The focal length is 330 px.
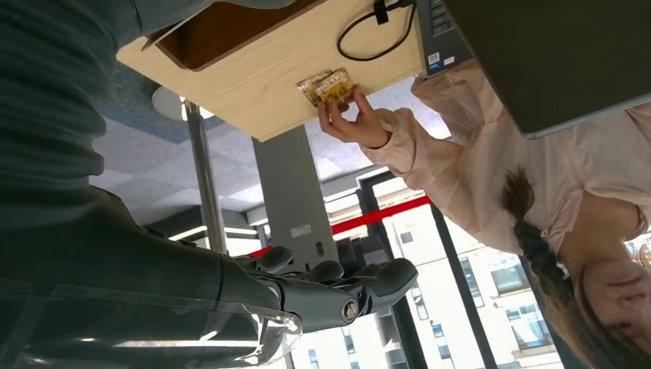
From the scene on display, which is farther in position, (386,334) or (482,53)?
(386,334)

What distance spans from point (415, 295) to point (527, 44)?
3384mm

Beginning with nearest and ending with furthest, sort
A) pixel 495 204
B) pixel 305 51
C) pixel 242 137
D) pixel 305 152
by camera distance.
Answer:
pixel 305 51 → pixel 495 204 → pixel 305 152 → pixel 242 137

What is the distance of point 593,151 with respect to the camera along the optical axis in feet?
1.970

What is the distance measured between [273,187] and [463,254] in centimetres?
266.6

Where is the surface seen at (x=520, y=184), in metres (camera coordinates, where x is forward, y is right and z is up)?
(0.679, 0.402, 0.008)

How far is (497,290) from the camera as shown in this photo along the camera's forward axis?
3.054m

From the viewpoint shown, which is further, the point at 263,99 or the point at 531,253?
the point at 531,253

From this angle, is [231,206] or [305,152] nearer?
[305,152]

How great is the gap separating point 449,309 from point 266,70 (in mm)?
3261

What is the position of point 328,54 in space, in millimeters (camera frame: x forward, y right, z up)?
(443, 4, 179)

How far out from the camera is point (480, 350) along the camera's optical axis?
2.992 meters

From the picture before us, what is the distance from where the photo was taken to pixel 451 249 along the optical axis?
3256 mm

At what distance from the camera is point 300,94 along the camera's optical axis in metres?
0.519

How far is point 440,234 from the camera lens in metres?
3.323

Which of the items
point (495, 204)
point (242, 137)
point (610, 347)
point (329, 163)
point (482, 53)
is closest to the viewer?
point (482, 53)

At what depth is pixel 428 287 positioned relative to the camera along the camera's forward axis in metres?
3.256

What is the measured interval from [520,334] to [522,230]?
9.428ft

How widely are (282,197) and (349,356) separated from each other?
2.911 meters

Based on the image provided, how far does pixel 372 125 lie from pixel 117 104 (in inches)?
56.46

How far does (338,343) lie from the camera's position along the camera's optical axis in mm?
3498

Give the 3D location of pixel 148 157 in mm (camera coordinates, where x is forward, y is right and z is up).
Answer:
(2073, -1114, 195)

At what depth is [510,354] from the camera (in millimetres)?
2903
